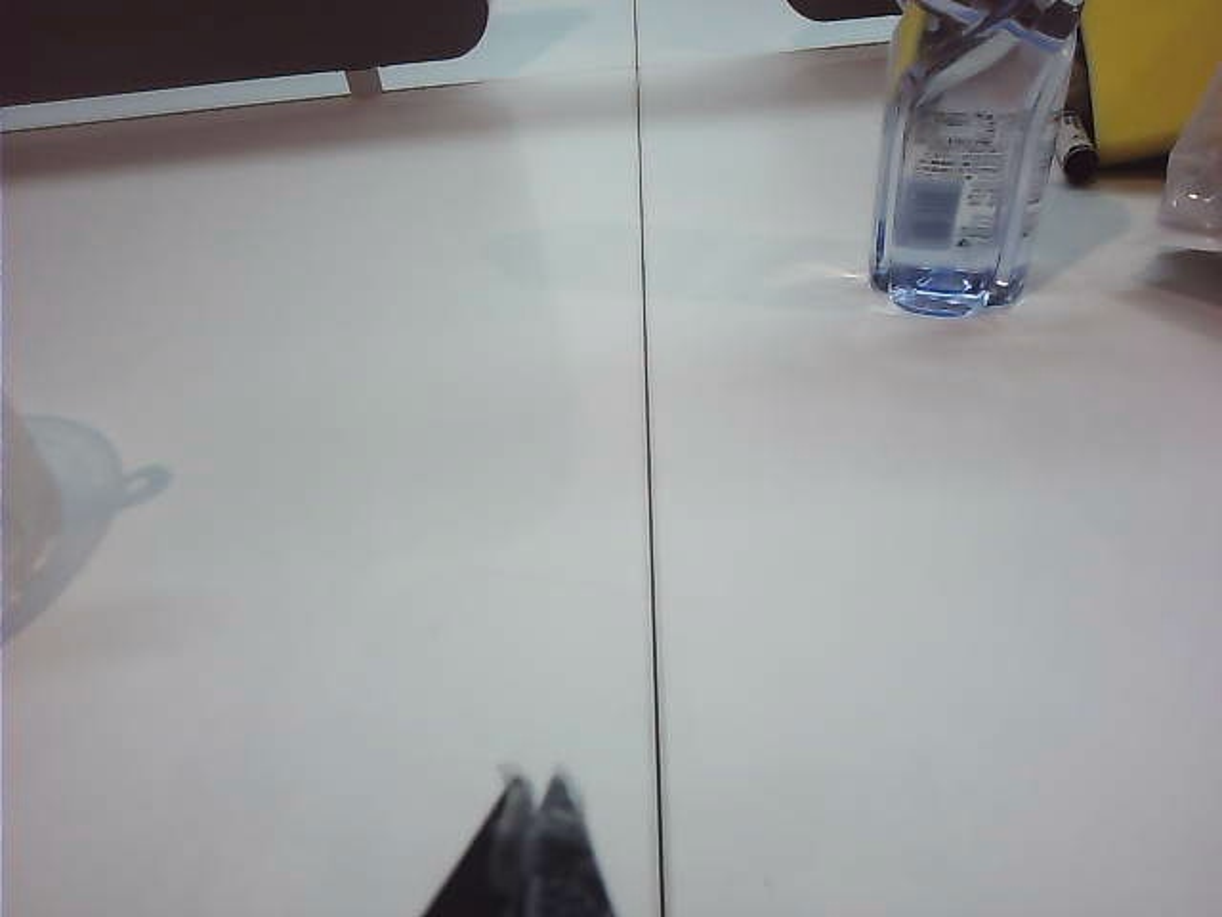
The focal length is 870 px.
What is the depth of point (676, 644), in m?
0.242
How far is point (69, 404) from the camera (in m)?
0.365
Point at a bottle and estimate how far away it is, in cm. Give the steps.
Position in the image: (978, 65)
Edges: (882, 145), (1051, 162)
Span in pixels = √((1051 - 882)² + (162 - 145)²) = 170 px
Actual span ≈ 6.0 cm
Depth = focal length × actual span / span in pixels = 870 × 6.0 / 170 = 30.7 cm
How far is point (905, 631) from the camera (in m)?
0.238
